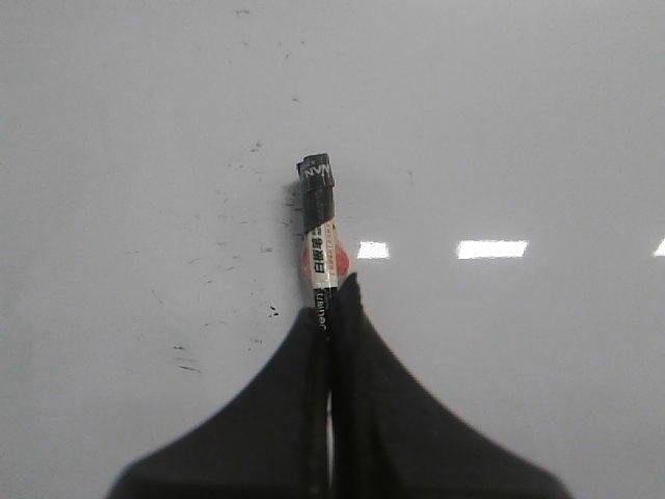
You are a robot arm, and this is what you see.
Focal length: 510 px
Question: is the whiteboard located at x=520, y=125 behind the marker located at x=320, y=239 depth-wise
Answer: yes

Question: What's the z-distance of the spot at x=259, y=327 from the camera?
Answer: It's roughly 328 millimeters from the lens.

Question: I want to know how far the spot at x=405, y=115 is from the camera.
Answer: The spot at x=405, y=115 sits about 340 millimeters away.

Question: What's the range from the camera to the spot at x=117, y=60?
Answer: I'd say 342 millimeters.

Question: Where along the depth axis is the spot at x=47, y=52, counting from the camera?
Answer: Its depth is about 342 millimeters.

